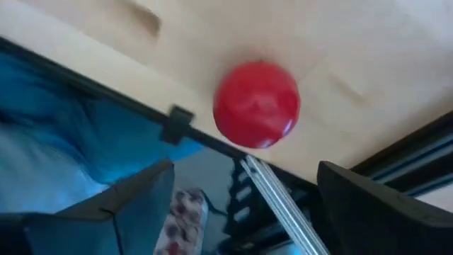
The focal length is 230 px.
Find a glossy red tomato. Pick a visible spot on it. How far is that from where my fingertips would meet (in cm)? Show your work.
Where the fingertips would meet: at (250, 168), depth ~ 10.9 cm
Glossy red tomato: at (257, 100), depth ~ 15.7 cm
Forward = object depth - fingertip depth = 15.7 - 10.9 = 4.8 cm
Right of the fingertips ~ 0.9 cm
Down from the fingertips ~ -3.8 cm
Distance = sqrt(forward**2 + right**2 + down**2) = sqrt(4.8**2 + 0.9**2 + (-3.8)**2) = 6.2 cm
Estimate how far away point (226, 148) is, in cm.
26.8
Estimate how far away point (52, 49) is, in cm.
20.0
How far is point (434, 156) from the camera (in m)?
0.222
